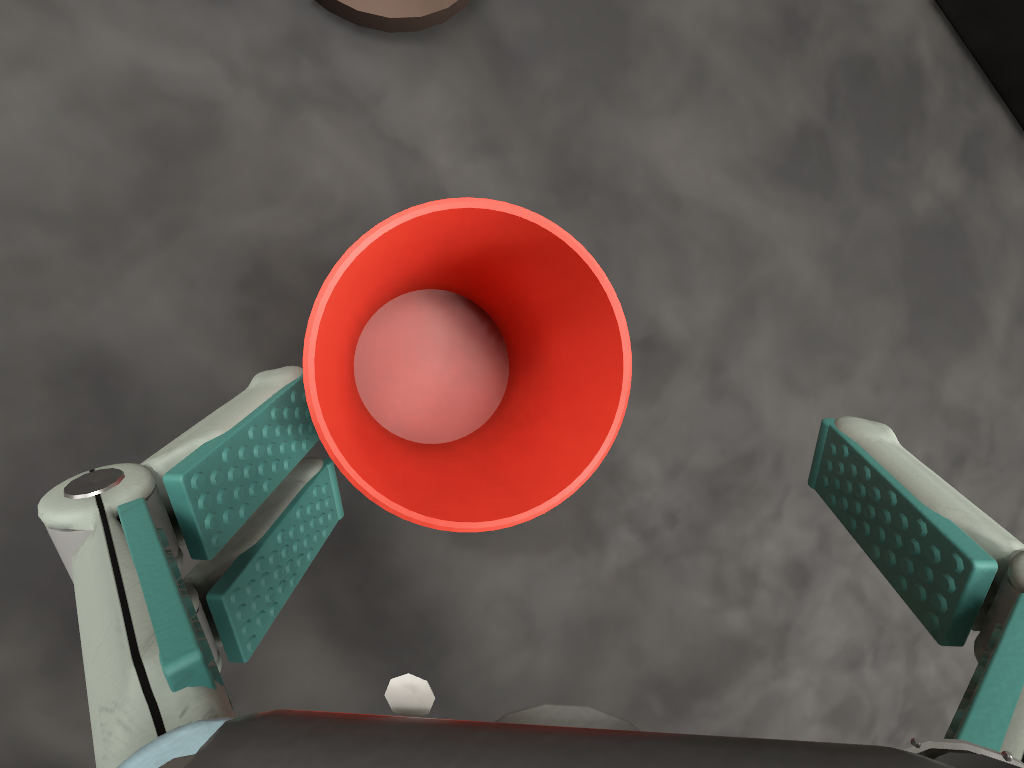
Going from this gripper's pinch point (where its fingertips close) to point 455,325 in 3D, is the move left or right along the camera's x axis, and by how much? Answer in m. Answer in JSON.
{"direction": "left", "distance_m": 0.033}

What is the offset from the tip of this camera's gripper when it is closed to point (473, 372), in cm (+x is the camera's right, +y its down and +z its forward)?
(-2.6, -2.0, 5.5)

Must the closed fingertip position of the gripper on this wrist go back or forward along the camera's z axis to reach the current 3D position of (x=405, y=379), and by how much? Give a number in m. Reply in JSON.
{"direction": "forward", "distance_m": 0.048}

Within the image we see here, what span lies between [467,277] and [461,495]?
7.0cm

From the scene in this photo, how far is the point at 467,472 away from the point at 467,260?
0.059m

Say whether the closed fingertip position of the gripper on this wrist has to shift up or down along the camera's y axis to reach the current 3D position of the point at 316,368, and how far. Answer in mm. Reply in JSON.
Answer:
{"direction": "up", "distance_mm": 19}

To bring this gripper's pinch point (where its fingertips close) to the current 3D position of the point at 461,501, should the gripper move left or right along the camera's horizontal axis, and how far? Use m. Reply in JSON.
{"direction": "left", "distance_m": 0.024}

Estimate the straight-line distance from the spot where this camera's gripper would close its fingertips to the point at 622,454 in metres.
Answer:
0.088

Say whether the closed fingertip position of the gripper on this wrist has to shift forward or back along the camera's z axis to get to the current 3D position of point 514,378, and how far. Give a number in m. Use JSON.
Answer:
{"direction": "forward", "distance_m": 0.052}

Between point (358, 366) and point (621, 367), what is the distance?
9.7 centimetres

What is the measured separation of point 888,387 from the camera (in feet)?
0.816

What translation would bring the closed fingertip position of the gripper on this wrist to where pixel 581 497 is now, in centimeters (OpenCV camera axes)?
(1.5, 3.0, 7.7)

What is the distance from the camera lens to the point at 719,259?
0.222m

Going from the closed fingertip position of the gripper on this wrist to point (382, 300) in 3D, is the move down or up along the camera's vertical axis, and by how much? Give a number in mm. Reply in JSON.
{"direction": "up", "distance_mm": 43}

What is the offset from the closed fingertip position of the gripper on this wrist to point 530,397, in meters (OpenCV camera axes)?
(-0.007, -0.012, 0.033)

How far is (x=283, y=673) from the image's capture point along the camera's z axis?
0.181m

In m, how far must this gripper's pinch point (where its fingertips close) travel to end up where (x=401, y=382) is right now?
0.072

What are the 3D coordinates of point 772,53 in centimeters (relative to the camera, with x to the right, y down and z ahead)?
(11.3, -14.3, 22.6)

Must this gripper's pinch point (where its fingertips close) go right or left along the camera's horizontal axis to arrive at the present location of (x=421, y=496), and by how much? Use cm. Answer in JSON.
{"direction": "left", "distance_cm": 3.3}

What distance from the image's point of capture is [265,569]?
0.355 feet
